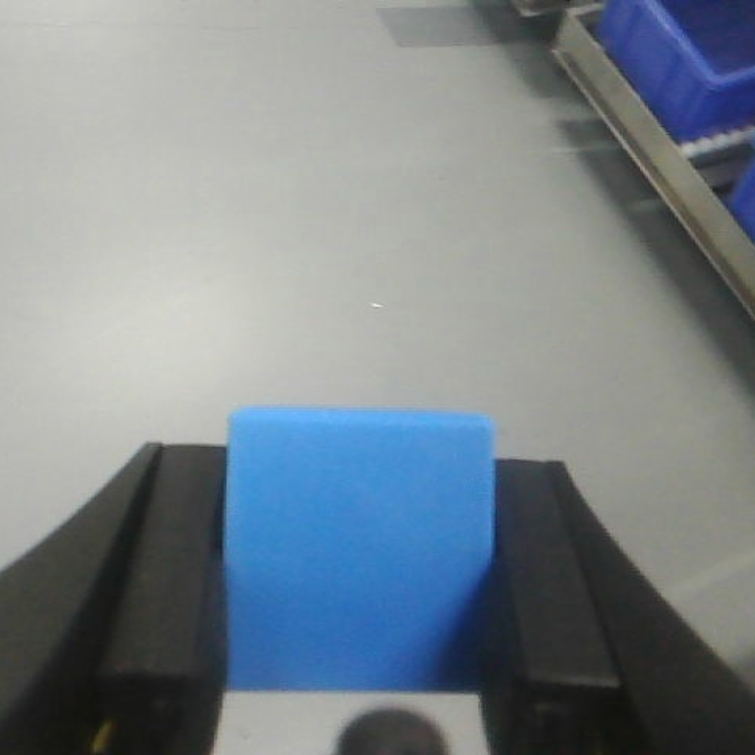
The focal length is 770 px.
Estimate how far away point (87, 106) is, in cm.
149.4
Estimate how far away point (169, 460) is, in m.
0.112
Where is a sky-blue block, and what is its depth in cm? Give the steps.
Pixel: (359, 510)
Edges: (359, 411), (359, 689)
Size in pixels = 689 - 411 = 278 px
Actual size: about 3.9 cm
Distance from the camera = focal length * actual size / size in pixels = 770 * 3.9 / 278 = 10.8 cm
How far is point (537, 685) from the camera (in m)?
0.077
